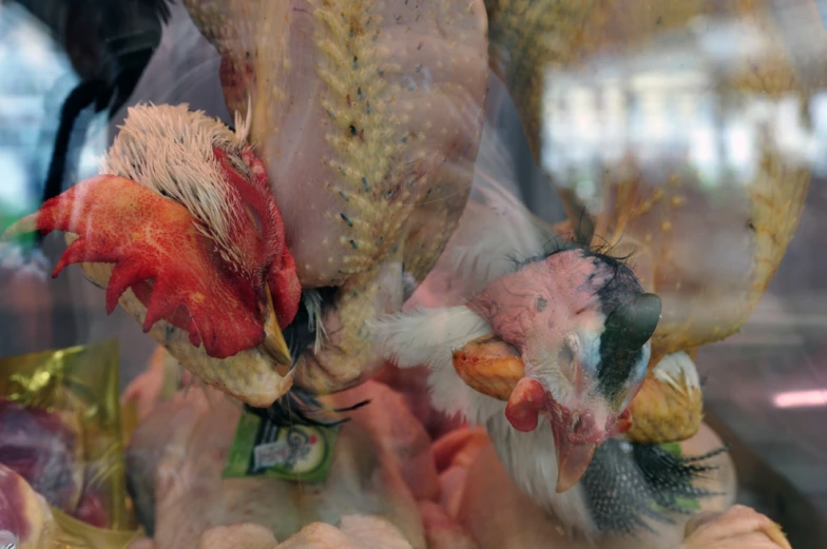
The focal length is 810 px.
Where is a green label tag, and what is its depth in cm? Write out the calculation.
Position in the image: (281, 450)
Endpoints: (230, 449), (332, 452)
Span in the image = sqrt((332 - 230)^2 + (452 - 449)^2) = 102 px
Physical span ≈ 3.5 cm
Depth = focal length * physical span / span in the image = 810 * 3.5 / 102 = 27.8 cm
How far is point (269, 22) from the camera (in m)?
0.23
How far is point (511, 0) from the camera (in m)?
0.26
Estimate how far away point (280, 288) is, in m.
0.23
